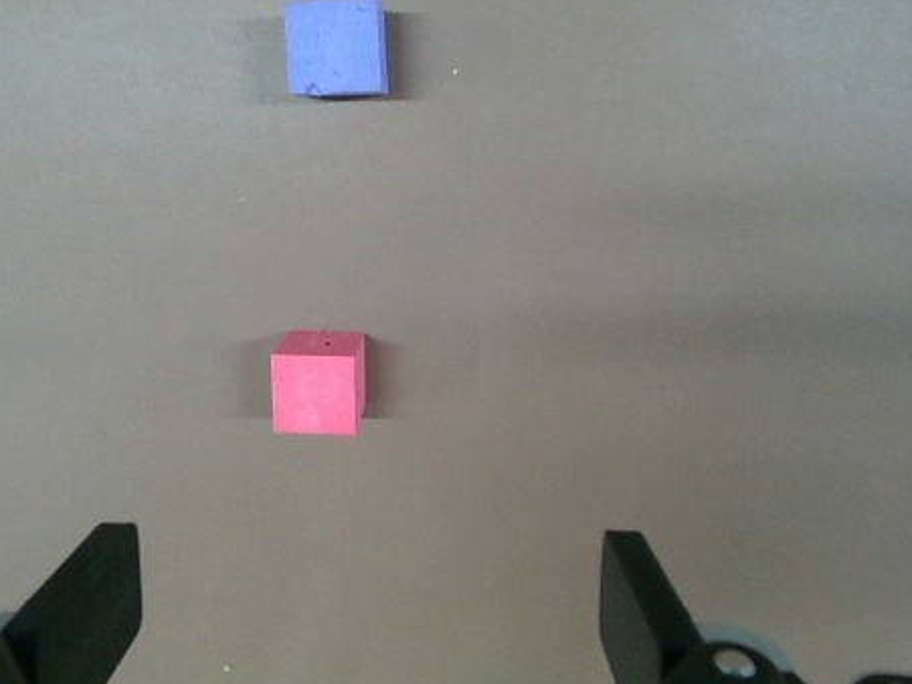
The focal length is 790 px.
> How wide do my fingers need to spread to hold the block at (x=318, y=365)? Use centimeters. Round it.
Around 7 cm across.
